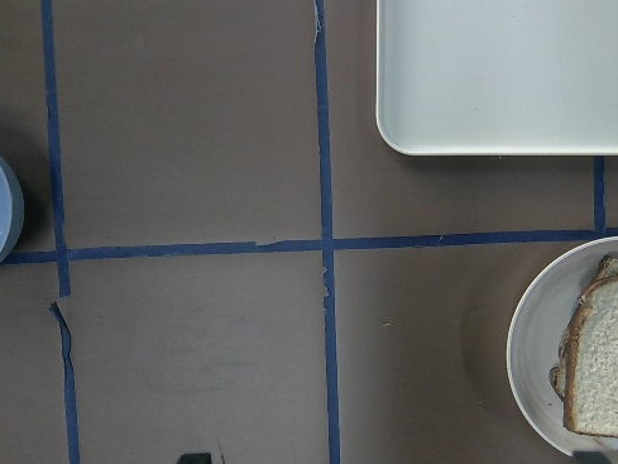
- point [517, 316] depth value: 0.48 meters
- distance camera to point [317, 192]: 0.52 meters
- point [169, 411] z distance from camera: 0.54 meters
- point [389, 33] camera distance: 0.51 meters
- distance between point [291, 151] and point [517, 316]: 0.24 meters
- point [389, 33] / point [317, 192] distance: 0.15 meters
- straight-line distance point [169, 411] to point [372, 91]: 0.34 meters
